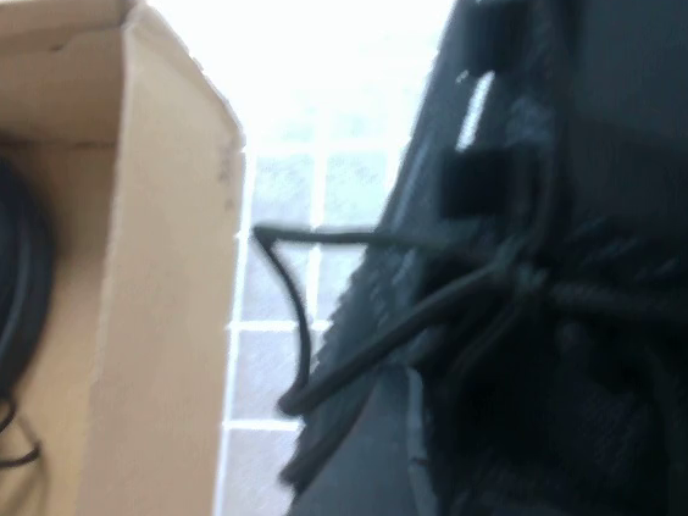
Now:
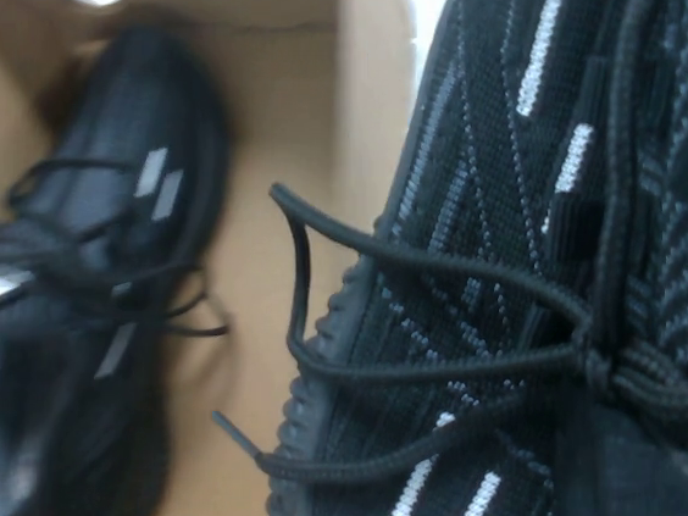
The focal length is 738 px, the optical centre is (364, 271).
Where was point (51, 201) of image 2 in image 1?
out of view
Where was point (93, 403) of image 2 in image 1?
out of view
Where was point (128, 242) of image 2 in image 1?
out of view
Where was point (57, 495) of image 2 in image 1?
out of view
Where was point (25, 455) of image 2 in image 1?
out of view
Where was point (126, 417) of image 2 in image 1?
out of view
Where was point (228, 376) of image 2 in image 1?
[40, 507]
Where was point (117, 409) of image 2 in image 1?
out of view
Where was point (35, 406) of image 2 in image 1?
out of view
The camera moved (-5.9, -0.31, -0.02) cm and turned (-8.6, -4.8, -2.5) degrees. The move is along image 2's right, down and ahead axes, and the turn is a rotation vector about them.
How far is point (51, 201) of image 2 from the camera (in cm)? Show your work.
Same point in image 1: out of view, so can't triangulate
Estimated depth ≈ 34.5 cm
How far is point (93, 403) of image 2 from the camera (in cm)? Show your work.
Same point in image 1: out of view, so can't triangulate
Estimated depth ≈ 32.6 cm
